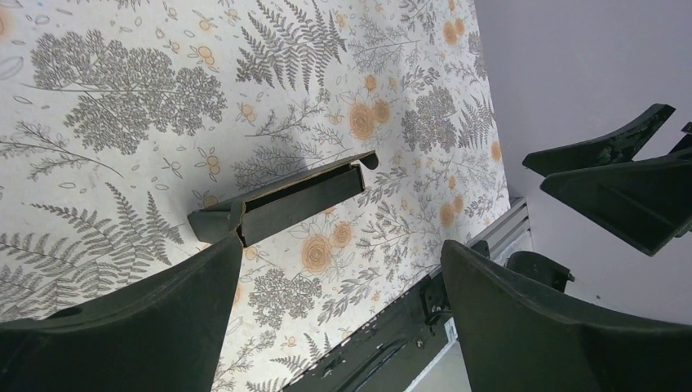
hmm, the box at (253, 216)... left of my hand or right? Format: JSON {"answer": "left"}
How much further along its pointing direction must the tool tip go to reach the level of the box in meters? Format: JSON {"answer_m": 0.067}
